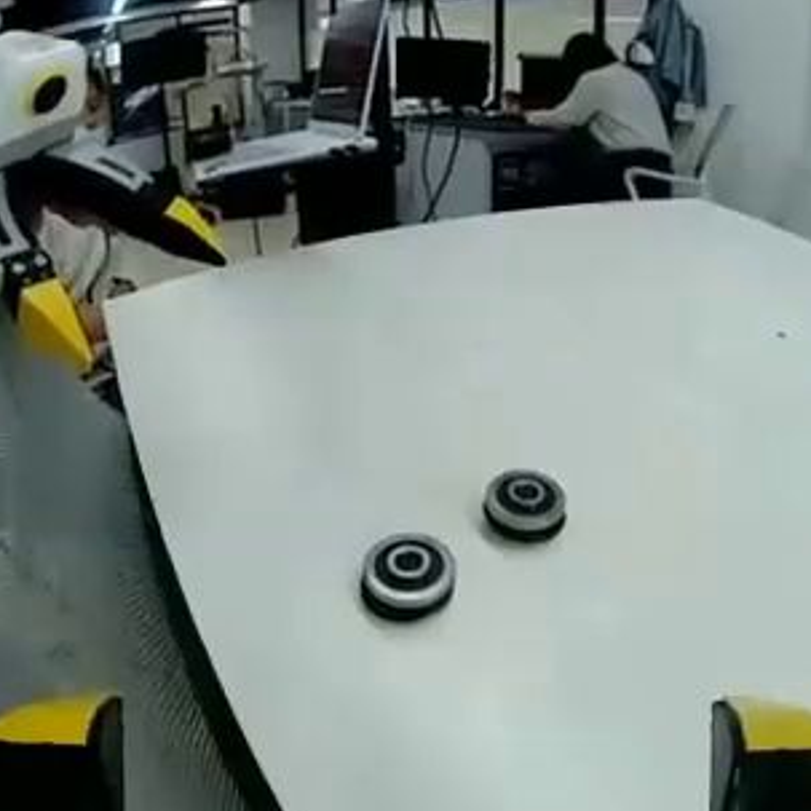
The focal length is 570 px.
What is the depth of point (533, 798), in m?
0.18
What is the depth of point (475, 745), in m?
0.20
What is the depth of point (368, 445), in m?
0.36
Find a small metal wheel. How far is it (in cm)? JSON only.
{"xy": [408, 571], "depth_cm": 25.1}
